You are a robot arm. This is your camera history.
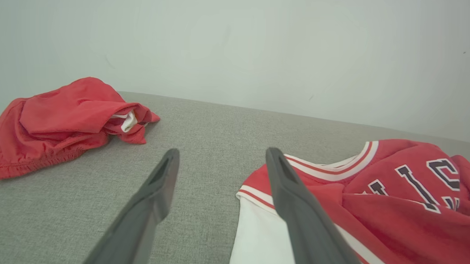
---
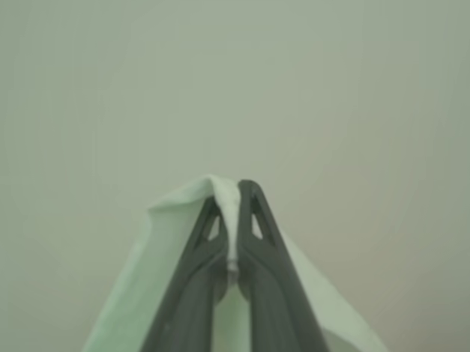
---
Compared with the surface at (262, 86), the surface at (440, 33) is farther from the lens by 6 centimeters.
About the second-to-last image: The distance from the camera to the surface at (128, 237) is 6 centimeters.
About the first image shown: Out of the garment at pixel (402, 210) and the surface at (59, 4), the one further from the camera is the surface at (59, 4).
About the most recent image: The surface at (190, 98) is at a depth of 29 centimeters.
